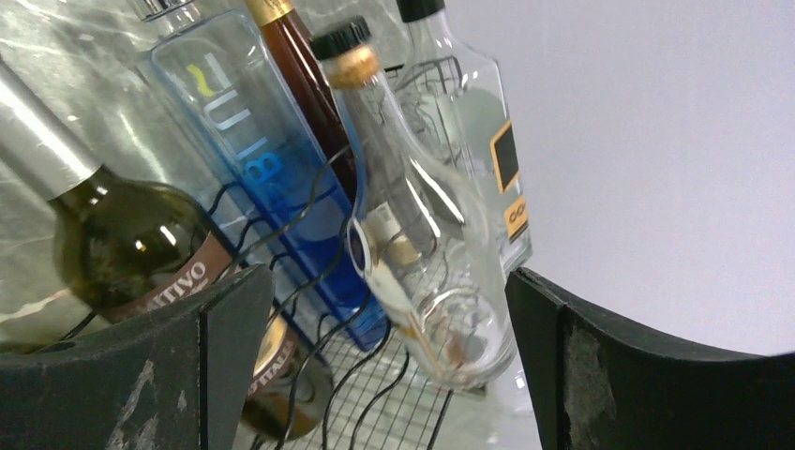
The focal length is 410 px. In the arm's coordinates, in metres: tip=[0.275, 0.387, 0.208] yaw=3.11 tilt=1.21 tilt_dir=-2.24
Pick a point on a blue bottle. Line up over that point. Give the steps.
Blue bottle: pixel (253, 179)
Going straight down, the gripper lands at: (206, 256)
Gap right in the image ≈ 0.067 m
Gap up in the image ≈ 0.048 m
Image right, in the arm's axes = (cos(yaw), sin(yaw)) = (cos(3.11), sin(3.11)) = (-1.000, 0.032)
Image up, in the arm's axes = (-sin(yaw), cos(yaw)) = (-0.032, -1.000)
Move = gap right × image right + gap up × image up = 0.067 × (-1.000, 0.032) + 0.048 × (-0.032, -1.000) = (-0.069, -0.046) m
Goal = tip + move = (0.275, 0.387) + (-0.069, -0.046) = (0.206, 0.341) m
Length of the move = √((-0.069)² + (-0.046)²) = 0.083 m
Lined up before moving (within 0.02 m)? 0.083 ≥ 0.02, so no
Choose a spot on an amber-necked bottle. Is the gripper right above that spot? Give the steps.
Amber-necked bottle: pixel (294, 70)
Going straight down, the gripper lands at: (206, 256)
Gap right in the image ≈ 0.094 m
Gap up in the image ≈ 0.131 m
Image right, in the arm's axes = (cos(yaw), sin(yaw)) = (cos(3.11), sin(3.11)) = (-1.000, 0.032)
Image up, in the arm's axes = (-sin(yaw), cos(yaw)) = (-0.032, -1.000)
Move = gap right × image right + gap up × image up = 0.094 × (-1.000, 0.032) + 0.131 × (-0.032, -1.000) = (-0.098, -0.128) m
Goal = tip + move = (0.275, 0.387) + (-0.098, -0.128) = (0.177, 0.259) m
Length of the move = √((-0.098)² + (-0.128)²) = 0.161 m
Lined up (within 0.02 m)? 0.161 ≥ 0.02, so no
